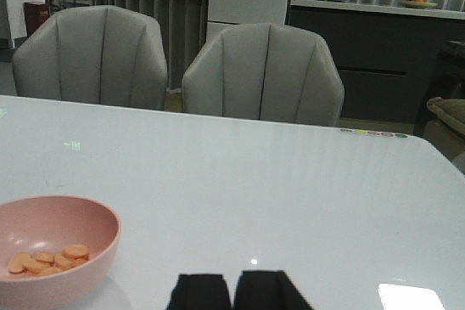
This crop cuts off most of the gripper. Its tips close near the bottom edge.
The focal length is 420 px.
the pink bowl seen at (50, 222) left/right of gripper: left
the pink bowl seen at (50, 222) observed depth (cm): 41.5
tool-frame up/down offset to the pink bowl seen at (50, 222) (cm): 10.5 down
